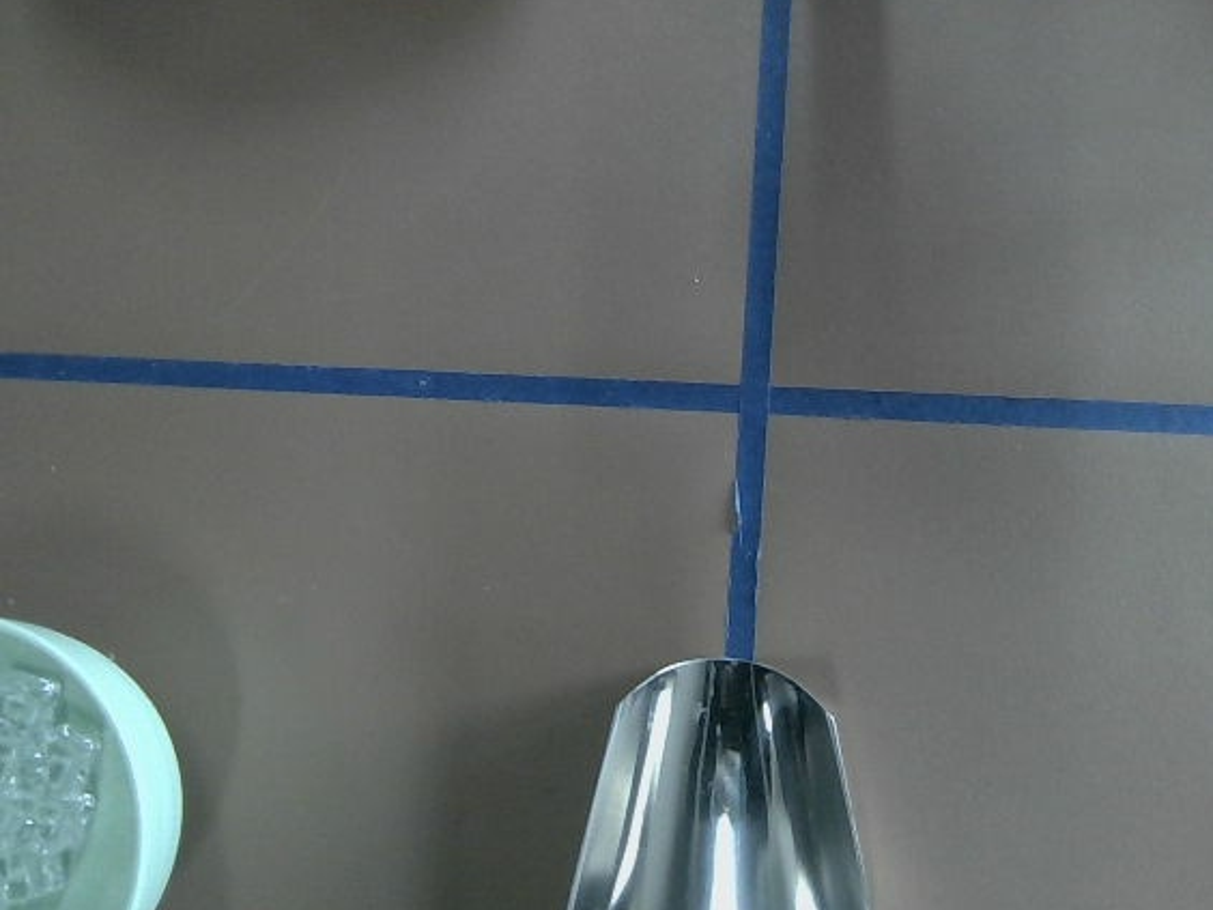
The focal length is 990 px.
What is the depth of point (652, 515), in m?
0.35
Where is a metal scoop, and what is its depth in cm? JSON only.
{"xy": [719, 861], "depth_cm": 31.3}
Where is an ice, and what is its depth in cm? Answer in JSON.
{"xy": [50, 758], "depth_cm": 35.6}
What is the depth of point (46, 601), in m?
0.37
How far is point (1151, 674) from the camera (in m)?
0.33
